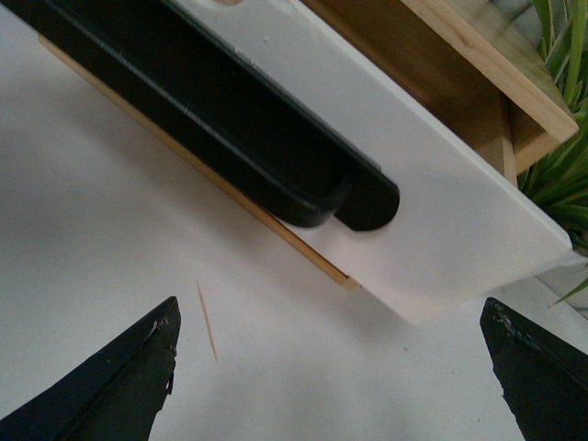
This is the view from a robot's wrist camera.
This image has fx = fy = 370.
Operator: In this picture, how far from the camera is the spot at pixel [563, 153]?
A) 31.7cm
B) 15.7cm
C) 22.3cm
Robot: A) 31.7cm
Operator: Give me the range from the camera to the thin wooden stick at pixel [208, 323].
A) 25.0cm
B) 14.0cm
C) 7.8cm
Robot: A) 25.0cm
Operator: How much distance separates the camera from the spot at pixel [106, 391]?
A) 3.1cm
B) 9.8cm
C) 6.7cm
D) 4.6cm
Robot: C) 6.7cm
